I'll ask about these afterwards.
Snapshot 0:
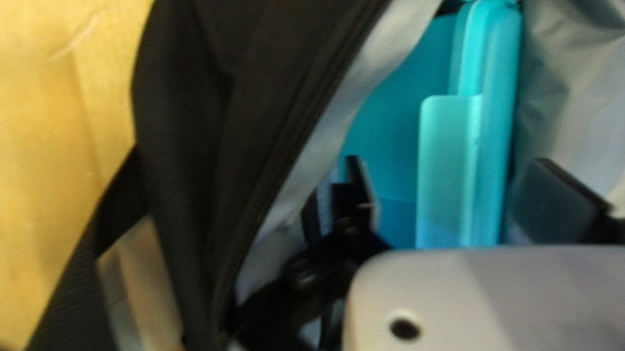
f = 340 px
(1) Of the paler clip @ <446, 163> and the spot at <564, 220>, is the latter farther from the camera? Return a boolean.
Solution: false
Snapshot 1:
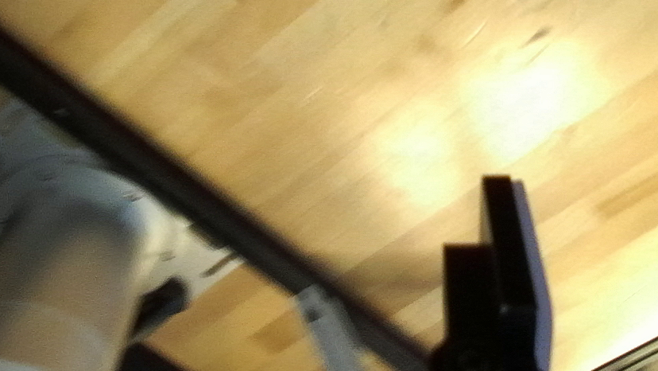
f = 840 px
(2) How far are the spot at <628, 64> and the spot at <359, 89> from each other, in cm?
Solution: 16.9 cm
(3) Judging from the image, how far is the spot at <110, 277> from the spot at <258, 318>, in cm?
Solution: 16.0 cm
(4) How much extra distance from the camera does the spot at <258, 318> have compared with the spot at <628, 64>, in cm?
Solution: 17.3 cm
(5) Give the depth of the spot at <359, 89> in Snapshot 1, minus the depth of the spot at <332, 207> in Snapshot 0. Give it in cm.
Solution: 40.2 cm
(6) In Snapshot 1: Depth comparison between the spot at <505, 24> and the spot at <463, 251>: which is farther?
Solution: the spot at <505, 24>
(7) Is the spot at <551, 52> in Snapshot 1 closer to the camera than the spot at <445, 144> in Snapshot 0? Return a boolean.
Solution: false
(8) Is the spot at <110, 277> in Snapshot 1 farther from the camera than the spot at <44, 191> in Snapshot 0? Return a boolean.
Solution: true
